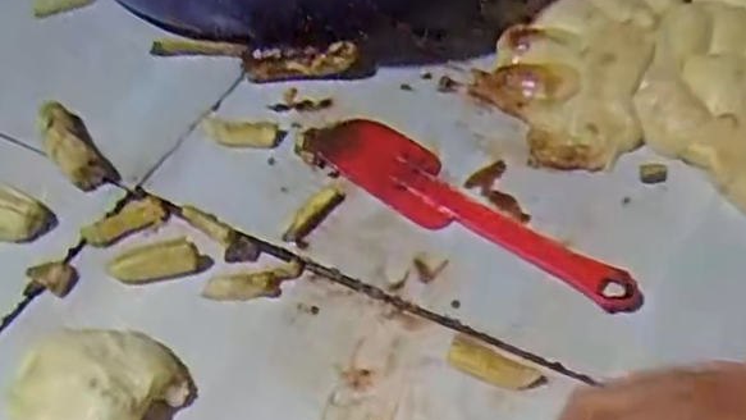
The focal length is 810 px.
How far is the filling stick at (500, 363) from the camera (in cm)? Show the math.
Edge pixels: (452, 341), (545, 383)
True span ~ 4.9 cm
Span in the image = sqrt((545 - 452)**2 + (383 - 341)**2) = 102 px
Distance = focal length * true span / span in the image = 810 * 4.9 / 102 = 38.9 cm
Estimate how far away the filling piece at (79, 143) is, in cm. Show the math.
Edge pixels: (42, 104), (99, 187)
True span ~ 5.9 cm
Span in the image = sqrt((99 - 42)**2 + (187 - 104)**2) = 101 px
Distance = focal length * true span / span in the image = 810 * 5.9 / 101 = 47.3 cm
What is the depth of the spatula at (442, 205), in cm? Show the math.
Edge pixels: (324, 125), (627, 313)
True span ~ 20.0 cm
Span in the image = sqrt((627 - 324)**2 + (313 - 125)**2) = 357 px
Distance = focal length * true span / span in the image = 810 * 20.0 / 357 = 45.4 cm
